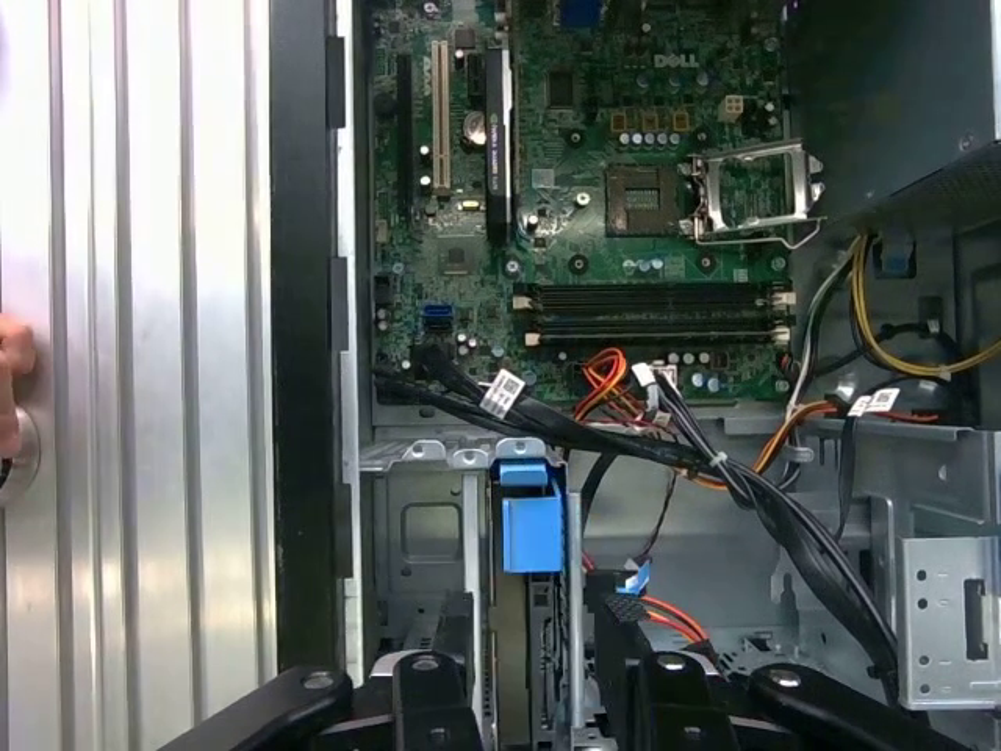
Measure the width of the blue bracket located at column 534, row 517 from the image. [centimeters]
~2.2 cm
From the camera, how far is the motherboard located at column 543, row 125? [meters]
~0.365 m
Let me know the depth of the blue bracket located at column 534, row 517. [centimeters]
~22.0 cm
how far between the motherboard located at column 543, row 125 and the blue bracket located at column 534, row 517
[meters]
~0.247 m
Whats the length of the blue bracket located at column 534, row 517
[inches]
~1.6 in
